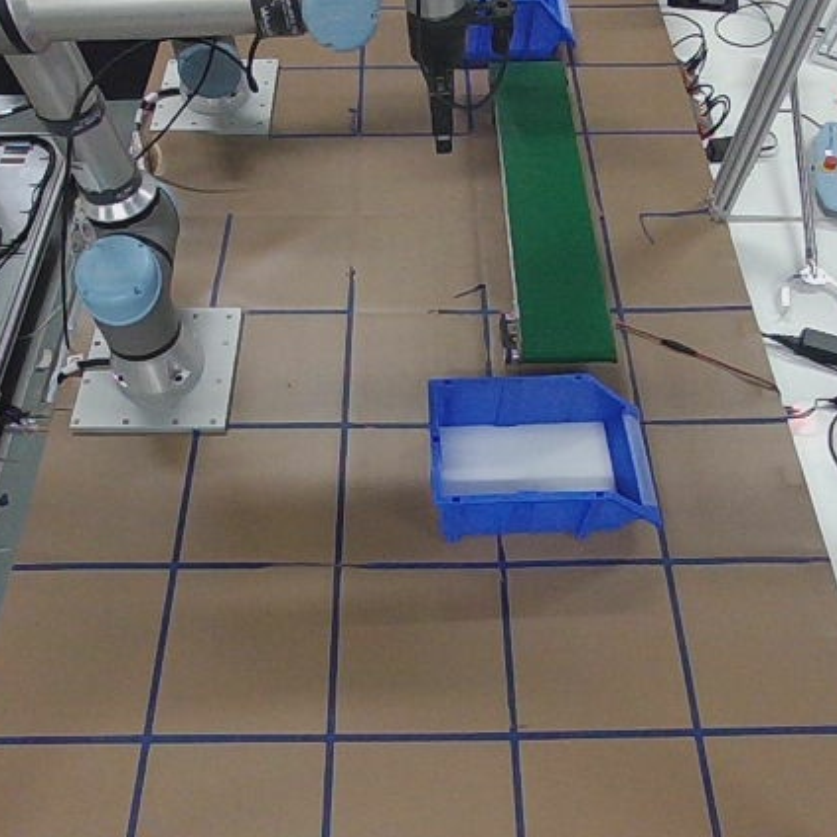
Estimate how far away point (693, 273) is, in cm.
133.8
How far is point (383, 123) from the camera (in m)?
1.56
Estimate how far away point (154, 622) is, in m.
1.02
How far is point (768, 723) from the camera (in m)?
0.95
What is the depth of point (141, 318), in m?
1.05
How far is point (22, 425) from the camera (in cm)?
213.8
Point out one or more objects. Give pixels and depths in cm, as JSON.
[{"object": "red black wire pair", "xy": [674, 346], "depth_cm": 125.5}, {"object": "aluminium frame post", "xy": [790, 44], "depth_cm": 110.9}, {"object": "green conveyor belt", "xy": [559, 283], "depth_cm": 123.6}, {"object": "reacher grabber tool", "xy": [810, 273], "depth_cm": 142.0}]
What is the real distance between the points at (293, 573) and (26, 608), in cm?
37.7
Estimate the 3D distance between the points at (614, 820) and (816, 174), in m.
1.35
